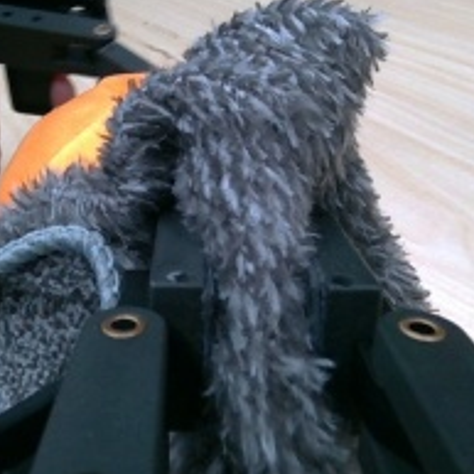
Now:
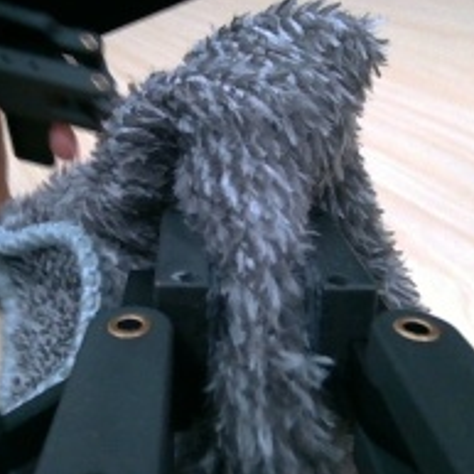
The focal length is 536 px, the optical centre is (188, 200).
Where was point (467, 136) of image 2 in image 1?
[473, 68]
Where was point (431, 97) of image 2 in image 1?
[435, 32]
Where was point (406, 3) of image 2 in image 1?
out of view
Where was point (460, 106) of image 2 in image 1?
[466, 39]
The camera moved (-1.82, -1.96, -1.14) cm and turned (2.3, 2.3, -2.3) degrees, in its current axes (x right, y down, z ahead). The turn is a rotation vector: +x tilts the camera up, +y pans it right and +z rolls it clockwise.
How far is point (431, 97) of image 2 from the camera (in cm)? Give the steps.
In image 1: (435, 32)
Lens distortion: small
Without the rotation = (435, 32) rotated by (-2.3, -2.3, 2.3) degrees = (413, 67)
Shift in y = 67 - 97 = -30 px
Pixels from centre = 67 - 200 = -133 px
Depth = (focal length × move down - pixels from centre × move ahead) / shift = (536 × (-1.96) - (-133) × (-1.14)) / (-30) = (-1050.56 - 151.62) / (-30) = -1202.18 / (-30) = 40.1 cm
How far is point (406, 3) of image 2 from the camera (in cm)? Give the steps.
In image 1: out of view, so can't triangulate
Depth ≈ 53.3 cm
